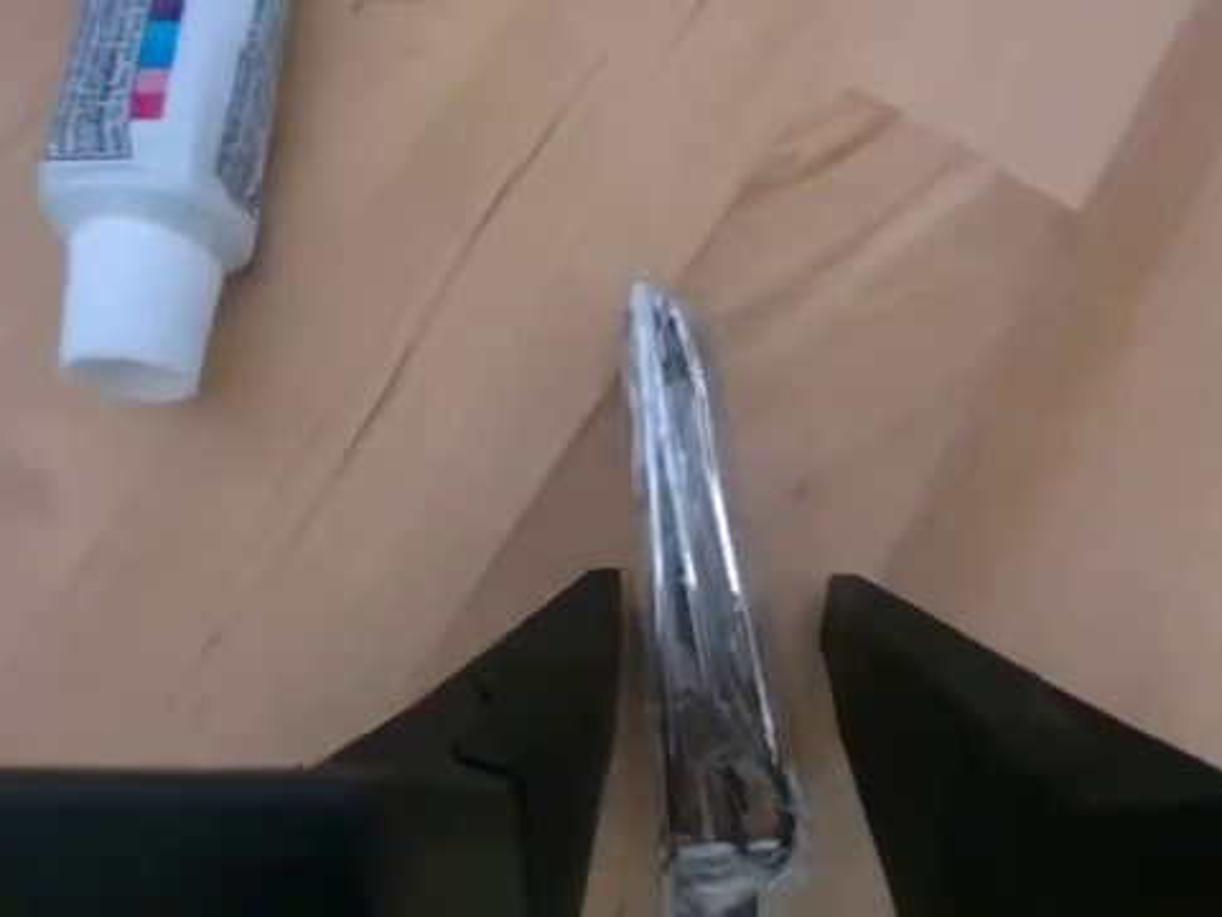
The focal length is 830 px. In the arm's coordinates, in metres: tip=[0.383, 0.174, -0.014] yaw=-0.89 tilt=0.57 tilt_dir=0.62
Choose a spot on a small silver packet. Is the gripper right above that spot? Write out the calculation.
Small silver packet: pixel (683, 513)
Going straight down, the gripper lands at: (741, 602)
Offset right in the image ≈ -0.009 m
Offset up in the image ≈ 0.010 m
Image right, in the arm's axes = (cos(yaw), sin(yaw)) = (cos(-0.89), sin(-0.89)) = (0.629, -0.777)
Image up, in the arm's axes = (-sin(yaw), cos(yaw)) = (0.777, 0.629)
Move = offset right * image right + offset up * image up = -0.009 * (0.629, -0.777) + 0.010 * (0.777, 0.629) = (0.002, 0.013) m
Goal = tip + move = (0.383, 0.174) + (0.002, 0.013) = (0.385, 0.187) m
Length of the move = sqrt(0.002^2 + 0.013^2) = 0.013 m
Lined up (within 0.02 m)? 0.013 < 0.02, so yes
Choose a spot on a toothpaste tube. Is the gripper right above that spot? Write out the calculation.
Toothpaste tube: pixel (156, 154)
Going straight down, the gripper lands at: (741, 602)
Offset right in the image ≈ -0.071 m
Offset up in the image ≈ 0.050 m
Image right, in the arm's axes = (cos(yaw), sin(yaw)) = (cos(-0.89), sin(-0.89)) = (0.629, -0.777)
Image up, in the arm's axes = (-sin(yaw), cos(yaw)) = (0.777, 0.629)
Move = offset right * image right + offset up * image up = -0.071 * (0.629, -0.777) + 0.050 * (0.777, 0.629) = (-0.006, 0.087) m
Goal = tip + move = (0.383, 0.174) + (-0.006, 0.087) = (0.377, 0.261) m
Length of the move = sqrt((-0.006)^2 + 0.087^2) = 0.087 m
Lined up (within 0.02 m)? 0.087 >= 0.02, so no
